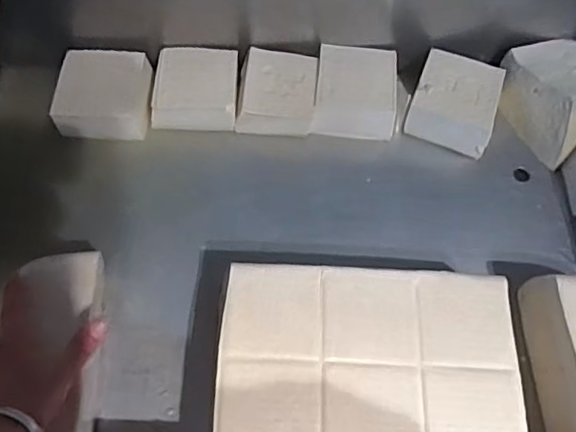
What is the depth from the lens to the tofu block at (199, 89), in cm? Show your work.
Opposite edges: (152, 90), (237, 90)
True size across the view ≈ 10.4 cm
Apparent size = 237 - 152 = 85 px
Focal length ≈ 560 px
Distance = focal length * true size / apparent size = 560 * 10.4 / 85 = 68.5 cm
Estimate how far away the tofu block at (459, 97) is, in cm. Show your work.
Opposite edges: (471, 58), (441, 147)
True size across the view ≈ 11.2 cm
Apparent size = sqrt((471 - 441)^2 + (147 - 58)^2) = 94 px
Distance = focal length * true size / apparent size = 560 * 11.2 / 94 = 66.7 cm
